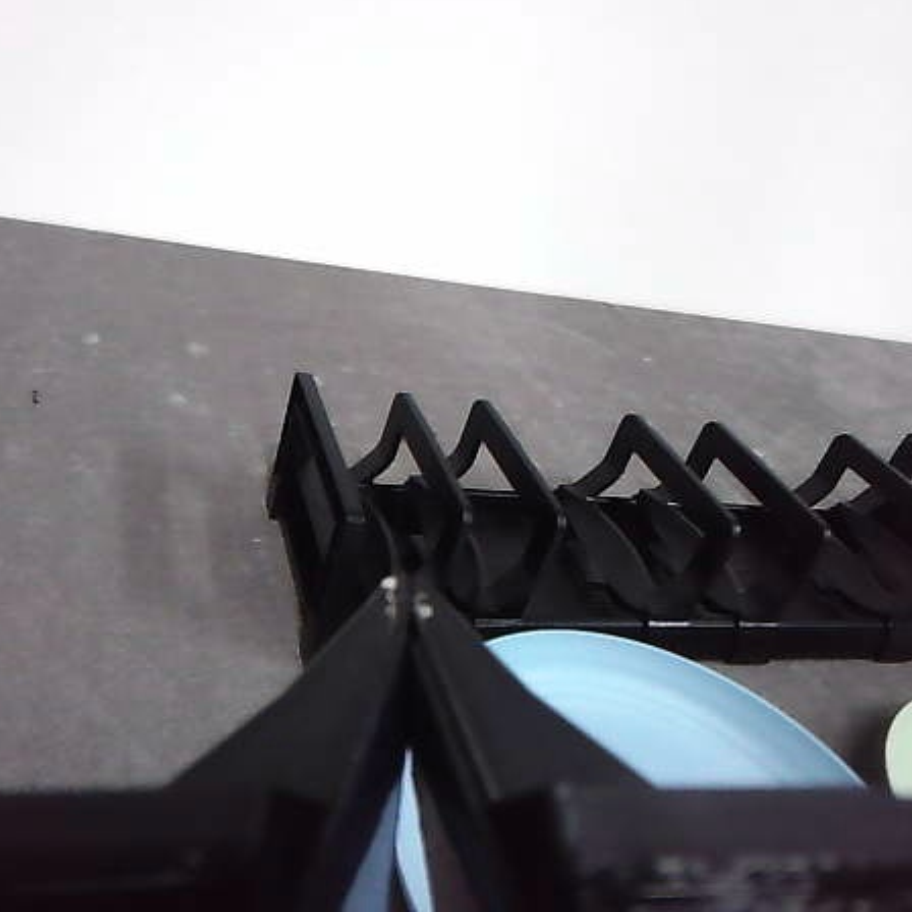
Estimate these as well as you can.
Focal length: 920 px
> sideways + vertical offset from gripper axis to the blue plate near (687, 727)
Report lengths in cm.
It's 11.7 centimetres to the right and 18.2 centimetres down.
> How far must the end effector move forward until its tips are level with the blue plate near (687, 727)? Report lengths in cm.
20.3 centimetres ahead.
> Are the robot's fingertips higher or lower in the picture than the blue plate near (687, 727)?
In the picture, the robot's fingertips appear higher than the blue plate near (687, 727).
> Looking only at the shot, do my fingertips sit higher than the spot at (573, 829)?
Yes.
